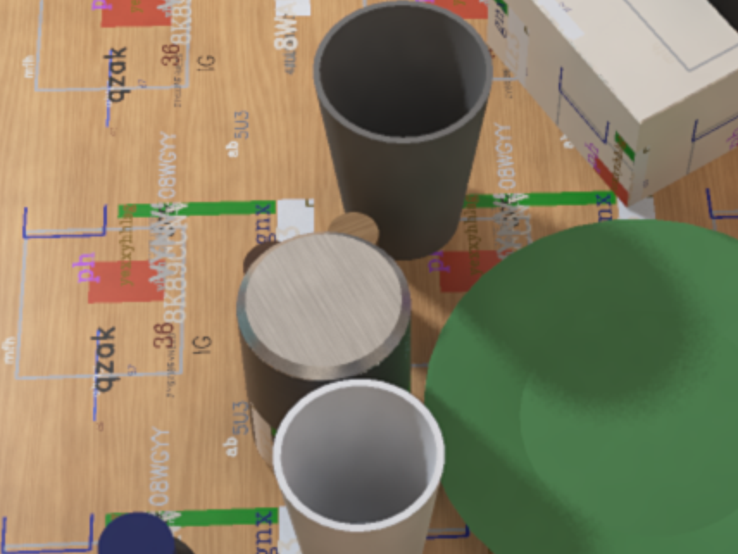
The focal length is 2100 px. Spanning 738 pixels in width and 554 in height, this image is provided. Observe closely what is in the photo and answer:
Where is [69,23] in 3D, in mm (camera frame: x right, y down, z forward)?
(-156, -133, 1112)

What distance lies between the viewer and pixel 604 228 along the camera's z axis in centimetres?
101.9

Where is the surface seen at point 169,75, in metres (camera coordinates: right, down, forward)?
(-0.103, -0.104, 1.093)

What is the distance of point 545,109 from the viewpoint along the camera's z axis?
1074 mm

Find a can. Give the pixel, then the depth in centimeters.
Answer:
(319, 325), 88.1 centimeters

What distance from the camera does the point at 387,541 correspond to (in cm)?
84.5

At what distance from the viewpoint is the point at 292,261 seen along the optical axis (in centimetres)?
89.9

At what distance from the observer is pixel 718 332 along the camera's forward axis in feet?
3.282

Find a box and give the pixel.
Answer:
(619, 50)

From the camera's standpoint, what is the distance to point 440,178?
964mm

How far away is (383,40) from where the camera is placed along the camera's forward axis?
985mm

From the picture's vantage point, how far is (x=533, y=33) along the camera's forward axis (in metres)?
1.043
